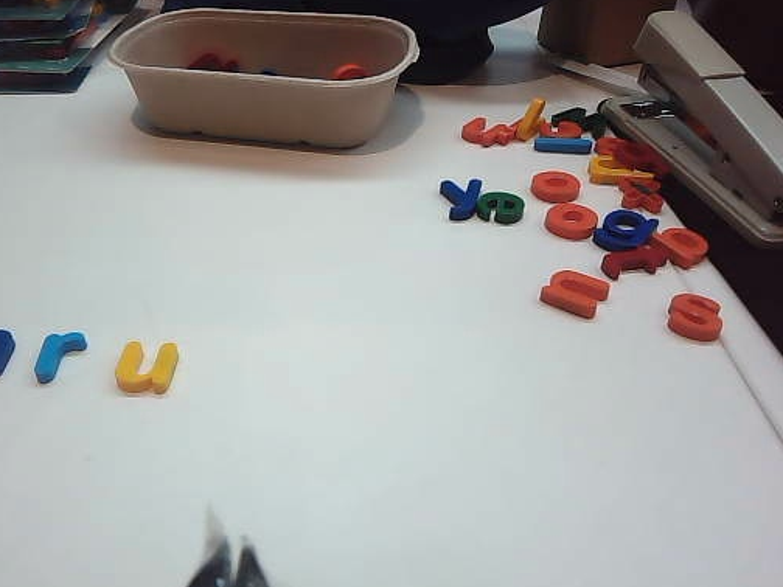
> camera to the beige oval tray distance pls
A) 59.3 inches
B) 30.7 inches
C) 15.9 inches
C
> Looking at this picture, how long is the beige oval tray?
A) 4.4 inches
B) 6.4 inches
B
